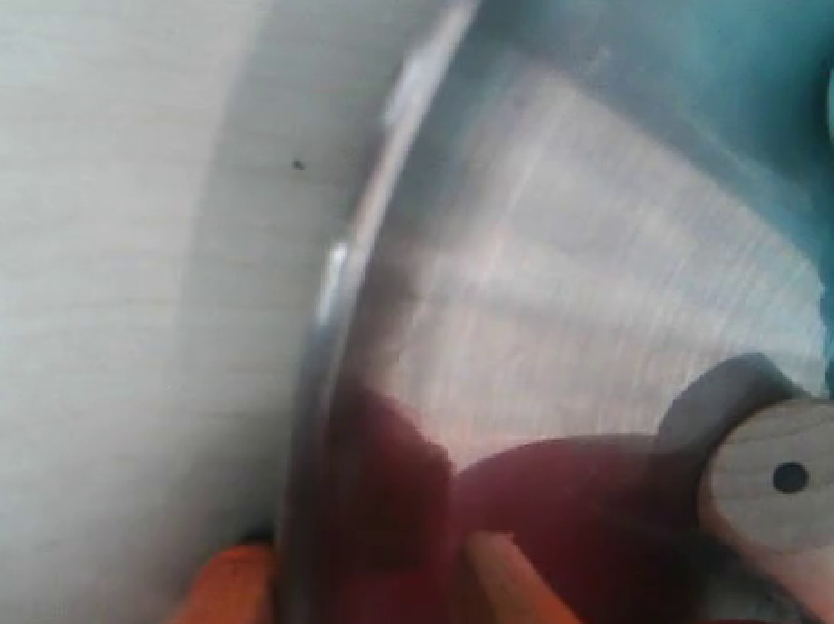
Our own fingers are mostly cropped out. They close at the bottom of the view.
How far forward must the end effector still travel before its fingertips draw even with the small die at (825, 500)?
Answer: 11 mm.
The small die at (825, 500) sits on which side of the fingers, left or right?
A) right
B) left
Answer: A)
